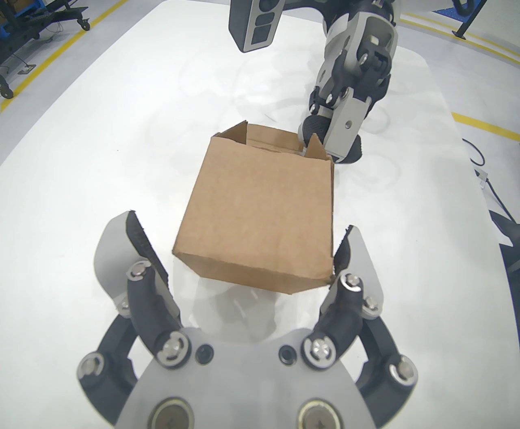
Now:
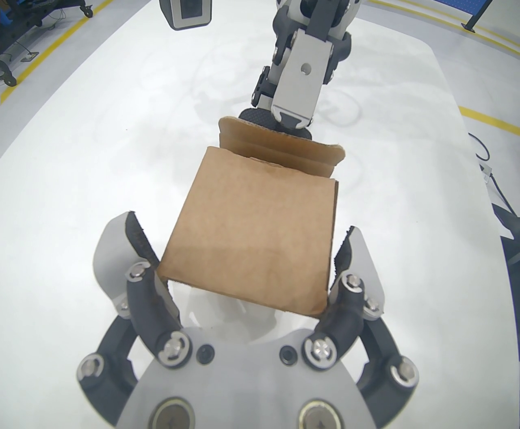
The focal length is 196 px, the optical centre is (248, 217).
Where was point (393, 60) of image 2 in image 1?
hidden
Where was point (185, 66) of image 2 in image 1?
[181, 80]
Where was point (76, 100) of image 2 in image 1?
[72, 116]
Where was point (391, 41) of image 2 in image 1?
hidden
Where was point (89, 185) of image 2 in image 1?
[84, 203]
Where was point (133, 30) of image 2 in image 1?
[130, 45]
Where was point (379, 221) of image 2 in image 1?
[380, 234]
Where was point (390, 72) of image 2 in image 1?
hidden
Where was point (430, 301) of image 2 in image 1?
[435, 315]
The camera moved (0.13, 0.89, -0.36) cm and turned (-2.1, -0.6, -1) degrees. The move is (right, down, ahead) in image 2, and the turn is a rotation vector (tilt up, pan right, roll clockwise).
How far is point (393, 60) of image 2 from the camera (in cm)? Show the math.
In image 1: hidden, so can't triangulate
Depth by eye ≈ 33.3 cm
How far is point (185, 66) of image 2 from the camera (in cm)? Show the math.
In image 1: (181, 80)
Lens distortion: too large to triangulate
Depth by eye ≈ 27.5 cm
